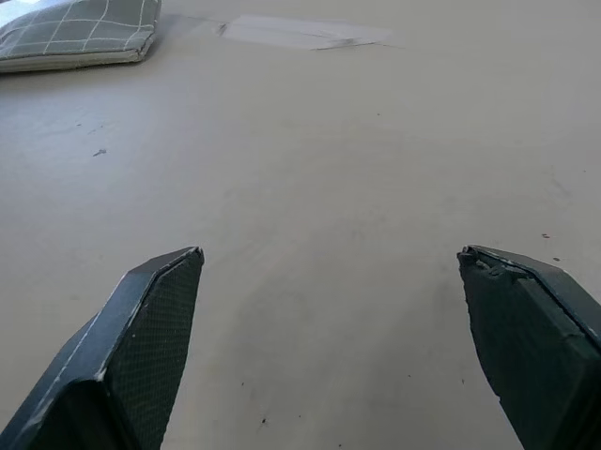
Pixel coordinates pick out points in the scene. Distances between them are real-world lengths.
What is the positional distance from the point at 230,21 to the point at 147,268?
1.141 ft

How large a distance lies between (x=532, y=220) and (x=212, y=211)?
140 millimetres

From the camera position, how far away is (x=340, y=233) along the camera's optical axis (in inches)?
6.25

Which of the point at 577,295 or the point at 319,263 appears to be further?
the point at 319,263

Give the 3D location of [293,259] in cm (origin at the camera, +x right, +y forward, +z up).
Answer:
(-0.1, 15.3, -1.4)

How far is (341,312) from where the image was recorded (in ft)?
0.434

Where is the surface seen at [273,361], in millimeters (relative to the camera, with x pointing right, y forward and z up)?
(-7, 123, -45)

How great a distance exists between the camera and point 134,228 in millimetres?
175

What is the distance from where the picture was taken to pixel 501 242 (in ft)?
0.472

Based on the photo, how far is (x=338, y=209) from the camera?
169mm

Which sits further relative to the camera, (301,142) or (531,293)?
(301,142)

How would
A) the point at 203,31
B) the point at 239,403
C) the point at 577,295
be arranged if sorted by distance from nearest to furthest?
1. the point at 577,295
2. the point at 239,403
3. the point at 203,31

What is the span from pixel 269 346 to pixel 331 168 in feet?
0.320

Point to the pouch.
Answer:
(79, 33)

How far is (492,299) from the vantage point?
3.23 inches

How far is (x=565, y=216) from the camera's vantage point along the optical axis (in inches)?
5.96

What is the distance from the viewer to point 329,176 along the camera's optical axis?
0.184 meters
